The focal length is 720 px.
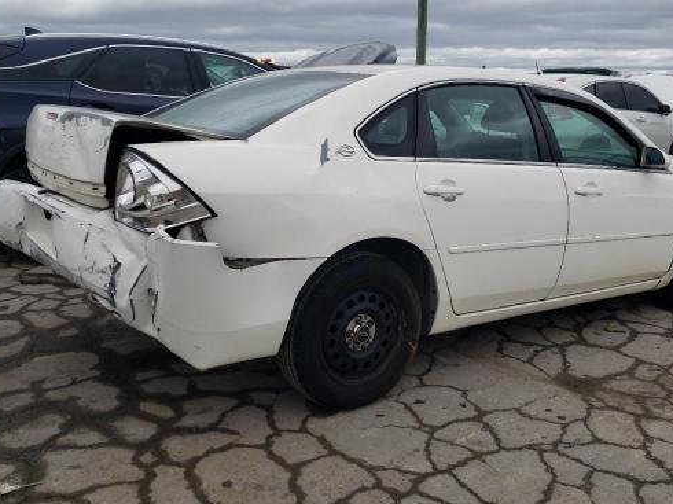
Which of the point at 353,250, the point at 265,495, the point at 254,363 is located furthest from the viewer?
the point at 254,363

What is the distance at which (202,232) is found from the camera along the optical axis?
257 cm

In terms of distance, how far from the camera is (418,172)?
3.09 meters

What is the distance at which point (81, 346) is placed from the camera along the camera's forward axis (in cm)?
377

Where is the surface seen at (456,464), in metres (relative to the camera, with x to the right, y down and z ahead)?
(0.45, 0.80, 2.71)

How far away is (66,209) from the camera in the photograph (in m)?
3.13

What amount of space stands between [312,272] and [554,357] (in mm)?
1668

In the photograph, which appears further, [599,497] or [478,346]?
[478,346]

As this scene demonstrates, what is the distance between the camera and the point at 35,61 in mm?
5254

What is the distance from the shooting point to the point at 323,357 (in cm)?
293

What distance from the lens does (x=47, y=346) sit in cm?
376

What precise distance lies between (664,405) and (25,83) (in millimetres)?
4600

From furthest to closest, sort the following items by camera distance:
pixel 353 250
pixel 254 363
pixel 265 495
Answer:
pixel 254 363
pixel 353 250
pixel 265 495

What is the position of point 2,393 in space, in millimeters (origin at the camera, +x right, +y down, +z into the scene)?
(-1467, 620, 3223)

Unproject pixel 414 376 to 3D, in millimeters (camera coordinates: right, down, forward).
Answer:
(378, 607, 3504)

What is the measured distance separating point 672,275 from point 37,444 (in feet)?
11.8

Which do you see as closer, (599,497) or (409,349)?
(599,497)

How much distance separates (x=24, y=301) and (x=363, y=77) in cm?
259

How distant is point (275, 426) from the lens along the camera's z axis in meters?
2.99

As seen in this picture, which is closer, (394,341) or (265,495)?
(265,495)

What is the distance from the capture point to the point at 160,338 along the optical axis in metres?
2.64

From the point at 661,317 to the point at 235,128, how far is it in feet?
9.85

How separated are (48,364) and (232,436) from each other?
1181 millimetres
